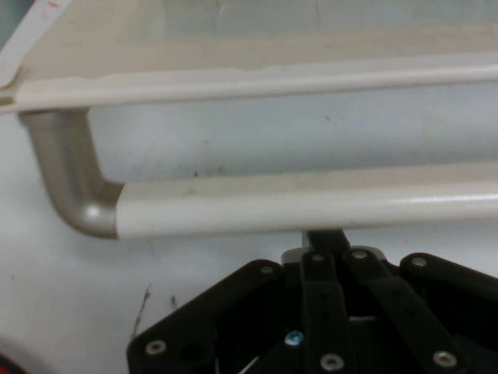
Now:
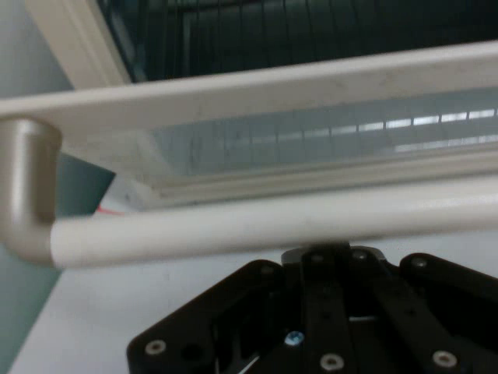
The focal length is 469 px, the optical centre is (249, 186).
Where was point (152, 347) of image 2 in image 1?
on the gripper
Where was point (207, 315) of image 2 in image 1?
on the gripper
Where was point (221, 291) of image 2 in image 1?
on the gripper
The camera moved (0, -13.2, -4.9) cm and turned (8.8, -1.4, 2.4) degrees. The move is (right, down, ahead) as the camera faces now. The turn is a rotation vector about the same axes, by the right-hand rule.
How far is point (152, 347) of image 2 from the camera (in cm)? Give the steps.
Match in image 1: it moves with the camera, so can't triangulate
Depth ≈ 10.6 cm
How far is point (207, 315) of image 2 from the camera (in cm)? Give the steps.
Match in image 1: it moves with the camera, so can't triangulate
Depth ≈ 11.8 cm
